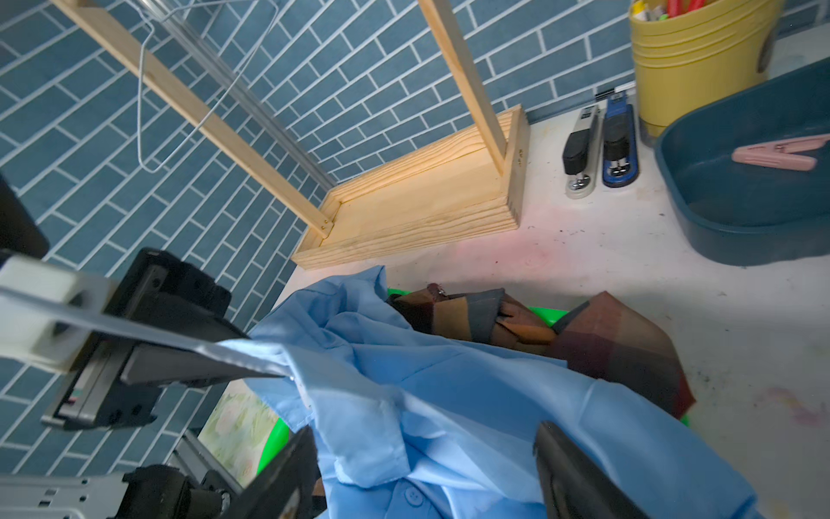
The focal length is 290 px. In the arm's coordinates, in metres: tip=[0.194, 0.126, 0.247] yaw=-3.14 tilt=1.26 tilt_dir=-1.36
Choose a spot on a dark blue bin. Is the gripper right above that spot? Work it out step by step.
Dark blue bin: pixel (753, 213)
Going straight down, the gripper lands at: (575, 509)
Offset right in the picture: about 0.233 m
Offset up in the picture: about 0.207 m
Picture right, in the arm's axes = (cos(yaw), sin(yaw)) = (cos(-3.14), sin(-3.14)) = (-1.000, -0.002)
Picture up, in the arm's axes = (-sin(yaw), cos(yaw)) = (0.002, -1.000)
Move = offset right * picture right + offset up * picture up = 0.233 * (-1.000, -0.002) + 0.207 * (0.002, -1.000) = (-0.233, -0.207) m
New position = tip + move = (0.194, 0.126) + (-0.233, -0.207) = (-0.039, -0.081) m
Distance to move = sqrt((-0.233)^2 + (-0.207)^2) = 0.312 m
Lined up (within 0.02 m)? 0.312 >= 0.02, so no
